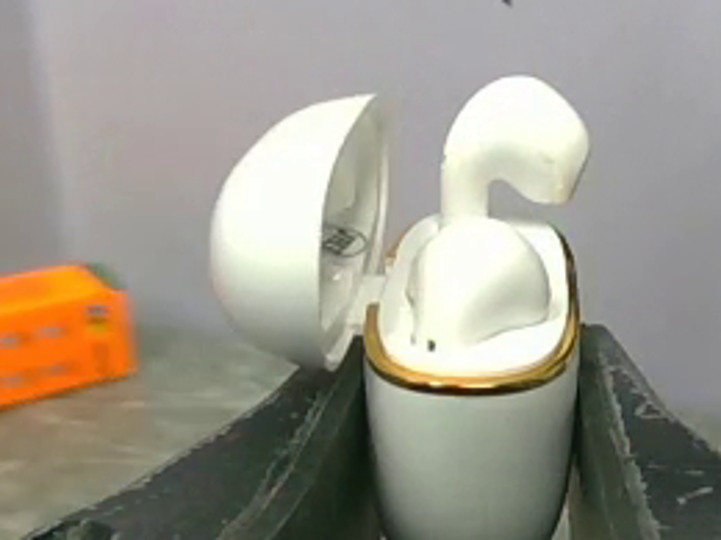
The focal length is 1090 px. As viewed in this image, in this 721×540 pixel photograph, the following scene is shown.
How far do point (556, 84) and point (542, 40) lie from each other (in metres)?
0.03

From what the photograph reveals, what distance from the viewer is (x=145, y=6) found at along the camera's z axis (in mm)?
881

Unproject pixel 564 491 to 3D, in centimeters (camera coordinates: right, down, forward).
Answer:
(2.4, 2.6, 12.6)

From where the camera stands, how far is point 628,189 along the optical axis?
29.85 inches

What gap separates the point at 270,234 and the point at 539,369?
0.098 ft

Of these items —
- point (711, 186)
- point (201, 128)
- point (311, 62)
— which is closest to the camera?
point (711, 186)

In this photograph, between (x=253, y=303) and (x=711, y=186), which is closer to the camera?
(x=253, y=303)

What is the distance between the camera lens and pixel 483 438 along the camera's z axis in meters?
0.11

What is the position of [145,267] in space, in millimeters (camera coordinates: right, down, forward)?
(-182, -4, 986)

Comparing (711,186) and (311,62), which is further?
(311,62)

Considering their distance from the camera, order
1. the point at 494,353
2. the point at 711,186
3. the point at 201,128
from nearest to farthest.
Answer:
the point at 494,353
the point at 711,186
the point at 201,128

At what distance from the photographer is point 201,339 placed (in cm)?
91.7

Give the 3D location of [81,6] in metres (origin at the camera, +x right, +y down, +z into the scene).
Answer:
(-0.221, -0.214, 0.909)

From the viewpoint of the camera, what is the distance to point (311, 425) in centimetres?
10.6

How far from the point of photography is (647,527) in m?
0.08

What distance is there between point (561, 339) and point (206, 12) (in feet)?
2.58

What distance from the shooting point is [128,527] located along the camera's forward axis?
83 millimetres

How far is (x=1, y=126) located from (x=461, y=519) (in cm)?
88.2

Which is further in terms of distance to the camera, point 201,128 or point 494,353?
point 201,128

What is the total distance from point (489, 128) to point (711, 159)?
2.089 feet

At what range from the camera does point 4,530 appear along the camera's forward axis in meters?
0.69

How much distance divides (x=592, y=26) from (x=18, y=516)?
48.3 cm

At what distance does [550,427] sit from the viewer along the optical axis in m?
0.11
